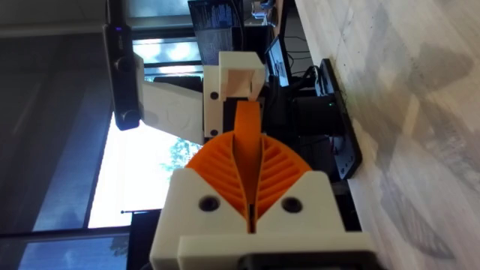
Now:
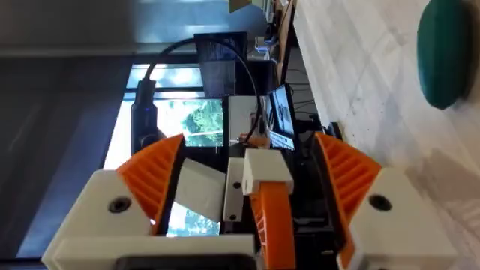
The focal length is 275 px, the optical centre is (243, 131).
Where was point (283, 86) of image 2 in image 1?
[277, 40]
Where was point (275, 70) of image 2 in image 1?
[273, 33]
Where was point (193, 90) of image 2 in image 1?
[191, 64]
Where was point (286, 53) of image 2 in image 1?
[283, 15]
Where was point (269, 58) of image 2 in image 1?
[267, 23]
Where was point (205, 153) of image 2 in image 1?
[186, 79]
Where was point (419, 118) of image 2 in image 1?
[408, 17]
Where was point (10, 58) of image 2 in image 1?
[5, 39]
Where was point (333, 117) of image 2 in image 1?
[325, 53]
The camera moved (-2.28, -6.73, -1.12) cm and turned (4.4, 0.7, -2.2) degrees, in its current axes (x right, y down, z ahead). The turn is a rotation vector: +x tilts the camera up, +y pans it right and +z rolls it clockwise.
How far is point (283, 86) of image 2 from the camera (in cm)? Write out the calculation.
In image 1: (277, 40)
Lens distortion: small
With the camera's turn undone = (277, 40) rotated by (-4.4, -0.7, 2.2) degrees = (276, 64)
Parallax in y = 64 - 86 = -22 px
Pixels from centre = 64 - 131 = -67 px
Depth = (focal length * move down - pixels from centre * move ahead) / parallax = (275 * (-6.73) - (-67) * (-1.12)) / (-22) = (-1850.75 - 75.04) / (-22) = -1925.79 / (-22) = 87.5 cm
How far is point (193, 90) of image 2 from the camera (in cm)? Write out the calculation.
In image 1: (191, 64)
Lens distortion: small
With the camera's turn undone = (191, 64) rotated by (-4.4, -0.7, 2.2) degrees = (191, 84)
Parallax in y = 84 - 90 = -6 px, too small to triangulate
Depth ≈ 319.0 cm
